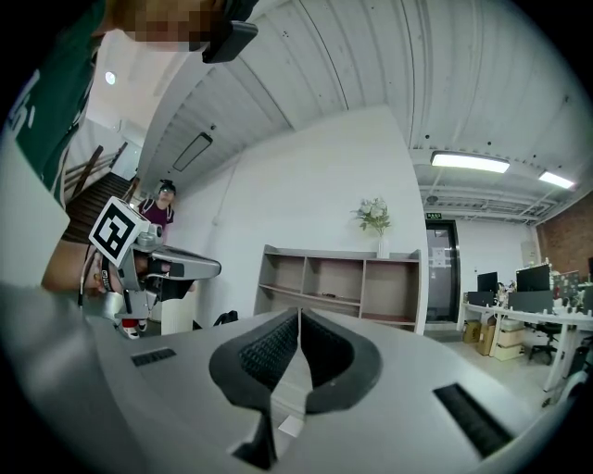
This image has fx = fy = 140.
<question>Estimate the camera's range to the spot at pixel (396, 212). (Unit: centimeters) No need to be exact. Don't use digits.</question>
<answer>eighty centimetres</answer>
<question>How far does the camera sit from the spot at pixel (301, 253) (centimeters)? No need to be exact. Don't use digits.</question>
<answer>one hundred one centimetres</answer>
<question>How far is the spot at pixel (209, 284) from where the picture was taken (centimeters)? No need to be exact. Don't use digits.</question>
<answer>one hundred forty-three centimetres</answer>
